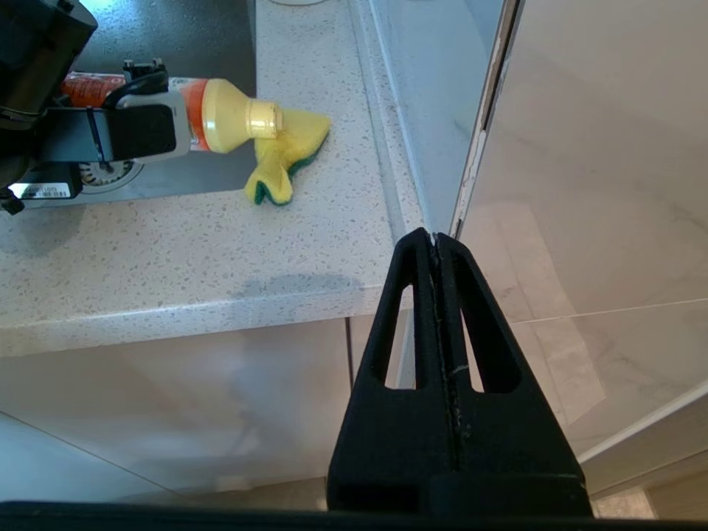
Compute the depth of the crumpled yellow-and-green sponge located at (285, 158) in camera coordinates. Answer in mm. 372
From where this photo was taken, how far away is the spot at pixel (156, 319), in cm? 32.6
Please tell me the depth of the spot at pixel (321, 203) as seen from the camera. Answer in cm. 36.7
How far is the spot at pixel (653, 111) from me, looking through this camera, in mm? 170
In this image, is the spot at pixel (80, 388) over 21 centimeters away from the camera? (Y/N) Y
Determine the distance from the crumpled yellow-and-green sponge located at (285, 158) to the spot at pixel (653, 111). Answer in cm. 26.1
